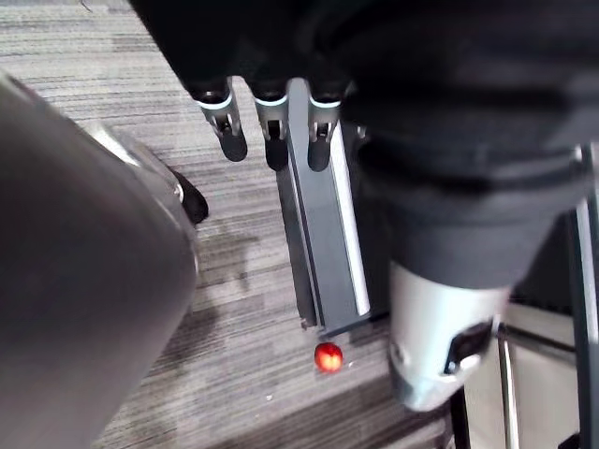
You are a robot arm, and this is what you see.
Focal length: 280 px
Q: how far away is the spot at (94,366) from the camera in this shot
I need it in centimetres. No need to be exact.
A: Approximately 10 cm.
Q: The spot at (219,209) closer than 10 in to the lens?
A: Nope.
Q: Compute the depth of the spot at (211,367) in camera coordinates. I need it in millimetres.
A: Approximately 548 mm.
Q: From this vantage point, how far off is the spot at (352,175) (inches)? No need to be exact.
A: Approximately 19 in.
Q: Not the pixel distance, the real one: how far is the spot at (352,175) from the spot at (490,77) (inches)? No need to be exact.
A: Approximately 17 in.
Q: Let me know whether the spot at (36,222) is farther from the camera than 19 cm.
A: Nope.
